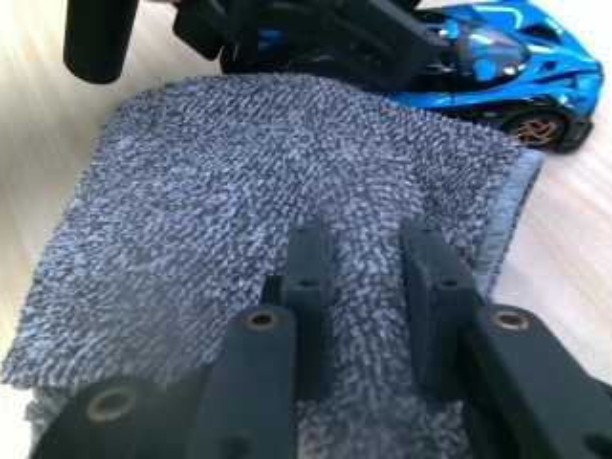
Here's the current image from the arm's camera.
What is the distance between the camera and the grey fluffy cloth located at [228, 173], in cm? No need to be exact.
I'd say 9 centimetres.

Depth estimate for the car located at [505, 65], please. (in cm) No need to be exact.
The depth is 15 centimetres.

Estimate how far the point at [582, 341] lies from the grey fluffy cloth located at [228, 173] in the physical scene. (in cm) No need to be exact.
Best guess: 12 centimetres.

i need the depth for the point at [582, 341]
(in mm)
Approximately 125 millimetres.

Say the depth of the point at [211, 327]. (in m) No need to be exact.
Its depth is about 0.08 metres.

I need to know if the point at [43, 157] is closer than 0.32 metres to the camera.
yes

